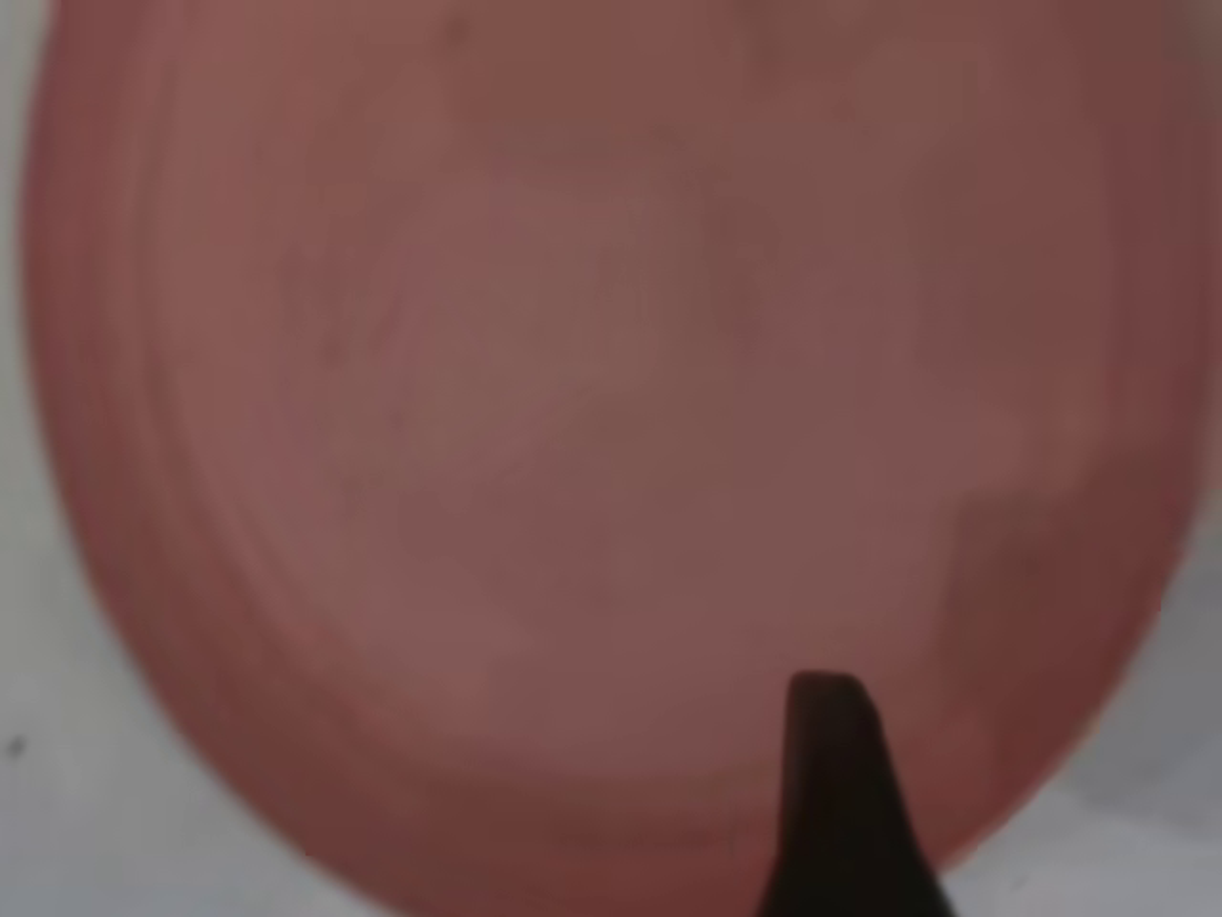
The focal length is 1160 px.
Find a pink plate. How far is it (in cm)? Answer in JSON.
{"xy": [541, 377], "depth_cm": 20.3}
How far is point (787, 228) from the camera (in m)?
0.177
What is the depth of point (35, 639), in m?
0.294
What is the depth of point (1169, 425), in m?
0.157
